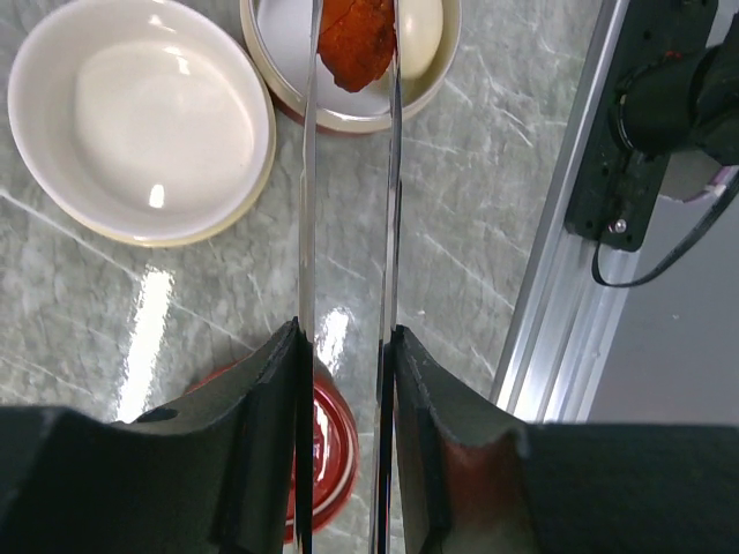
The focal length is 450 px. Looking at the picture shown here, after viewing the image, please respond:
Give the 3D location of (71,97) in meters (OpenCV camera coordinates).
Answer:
(-0.148, -0.091, 0.223)

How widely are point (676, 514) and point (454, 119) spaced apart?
302mm

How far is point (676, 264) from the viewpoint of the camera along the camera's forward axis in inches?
14.67

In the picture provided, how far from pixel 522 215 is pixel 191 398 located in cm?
29.2

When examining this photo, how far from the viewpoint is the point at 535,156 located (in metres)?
0.324

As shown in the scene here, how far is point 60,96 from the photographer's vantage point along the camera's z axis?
215 millimetres

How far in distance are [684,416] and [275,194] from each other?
0.402m

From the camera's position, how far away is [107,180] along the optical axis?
0.235 meters

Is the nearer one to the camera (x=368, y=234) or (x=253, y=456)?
(x=253, y=456)

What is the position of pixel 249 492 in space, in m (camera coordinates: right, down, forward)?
(-0.016, 0.030, 0.063)

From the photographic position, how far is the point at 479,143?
0.311 meters

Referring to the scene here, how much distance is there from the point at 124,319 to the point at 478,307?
0.770ft

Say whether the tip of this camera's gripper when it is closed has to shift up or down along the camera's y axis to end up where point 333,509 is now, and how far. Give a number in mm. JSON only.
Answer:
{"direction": "down", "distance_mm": 127}

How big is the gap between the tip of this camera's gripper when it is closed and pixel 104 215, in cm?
14.5

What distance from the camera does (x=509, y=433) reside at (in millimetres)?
33

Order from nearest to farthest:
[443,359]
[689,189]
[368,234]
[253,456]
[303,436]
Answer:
[253,456] < [303,436] < [368,234] < [443,359] < [689,189]

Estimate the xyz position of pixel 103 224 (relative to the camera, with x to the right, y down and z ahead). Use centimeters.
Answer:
(-12.3, -2.6, 20.8)

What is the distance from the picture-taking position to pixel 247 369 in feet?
0.333

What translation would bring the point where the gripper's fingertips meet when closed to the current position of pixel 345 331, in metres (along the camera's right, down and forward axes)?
(-0.009, 0.017, 0.157)

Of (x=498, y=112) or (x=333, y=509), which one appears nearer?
(x=333, y=509)

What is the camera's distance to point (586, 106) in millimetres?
326

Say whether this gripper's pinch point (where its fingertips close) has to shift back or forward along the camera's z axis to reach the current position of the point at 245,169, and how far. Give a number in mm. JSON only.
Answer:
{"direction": "forward", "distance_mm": 94}

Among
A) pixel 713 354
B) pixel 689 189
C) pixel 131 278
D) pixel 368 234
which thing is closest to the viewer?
pixel 131 278

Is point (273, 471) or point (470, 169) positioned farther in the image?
point (470, 169)

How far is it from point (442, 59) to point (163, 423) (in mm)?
242

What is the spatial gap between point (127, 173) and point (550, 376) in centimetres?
32.6

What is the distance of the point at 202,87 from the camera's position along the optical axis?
0.246 m
